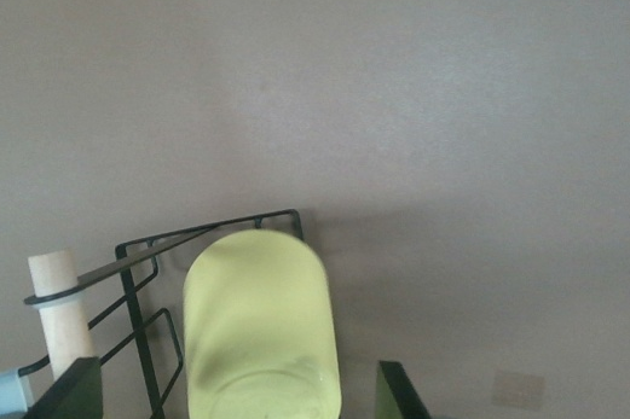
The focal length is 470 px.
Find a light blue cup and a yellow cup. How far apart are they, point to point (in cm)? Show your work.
Light blue cup: pixel (3, 393), depth ~ 18.4 cm
Yellow cup: pixel (261, 359), depth ~ 16.7 cm
Difference across the image ~ 10.5 cm
Depth difference = 18.4 - 16.7 = 1.7 cm
Straight-line distance = sqrt(difference across the image**2 + depth difference**2) = sqrt(10.5**2 + 1.7**2) = 10.6 cm
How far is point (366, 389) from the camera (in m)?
0.317
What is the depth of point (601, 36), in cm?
27.7
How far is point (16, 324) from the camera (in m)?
0.360
